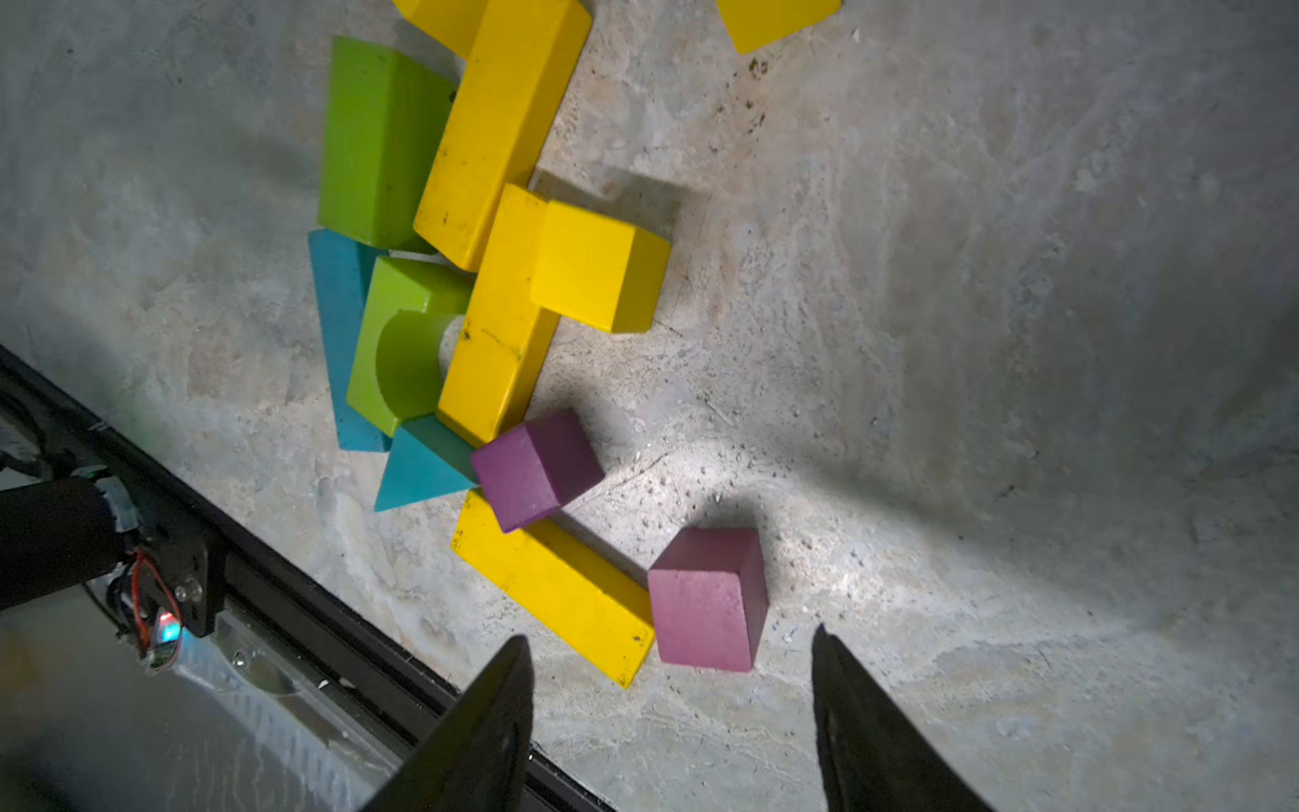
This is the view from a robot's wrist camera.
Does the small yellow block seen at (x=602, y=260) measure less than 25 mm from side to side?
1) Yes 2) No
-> 2
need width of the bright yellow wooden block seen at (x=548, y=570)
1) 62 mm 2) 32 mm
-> 2
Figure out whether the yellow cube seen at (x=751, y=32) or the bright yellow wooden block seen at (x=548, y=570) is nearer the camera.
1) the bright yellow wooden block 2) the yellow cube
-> 2
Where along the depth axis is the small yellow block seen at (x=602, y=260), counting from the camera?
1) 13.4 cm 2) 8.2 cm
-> 1
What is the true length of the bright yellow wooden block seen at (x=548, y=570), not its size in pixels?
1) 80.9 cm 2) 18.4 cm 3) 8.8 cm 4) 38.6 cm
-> 3
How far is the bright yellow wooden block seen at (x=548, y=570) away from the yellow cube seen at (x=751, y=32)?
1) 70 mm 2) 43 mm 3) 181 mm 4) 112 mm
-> 3
